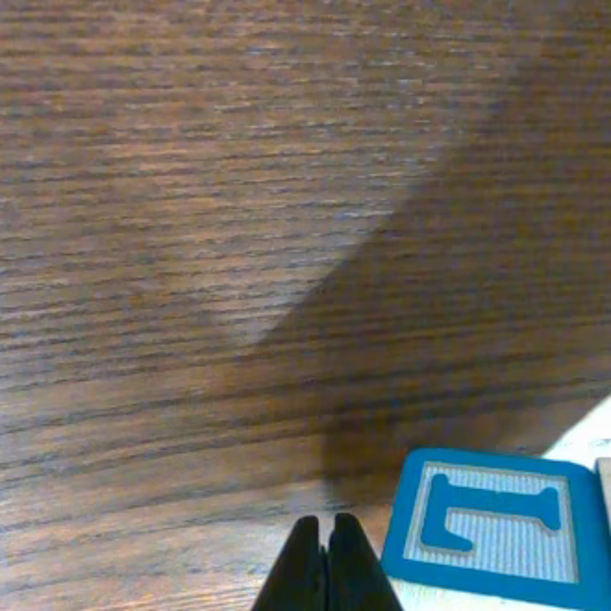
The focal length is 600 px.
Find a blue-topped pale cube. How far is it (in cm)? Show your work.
Position in the image: (495, 548)
Edge pixels: (382, 558), (610, 558)
Size in the image = 610 - 382 = 228 px
Real size ~ 3.0 cm
Distance from the camera = focal length * real size / size in the image = 600 * 3.0 / 228 = 7.9 cm
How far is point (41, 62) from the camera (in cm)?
7.0
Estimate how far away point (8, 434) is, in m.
0.085
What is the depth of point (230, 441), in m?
0.095
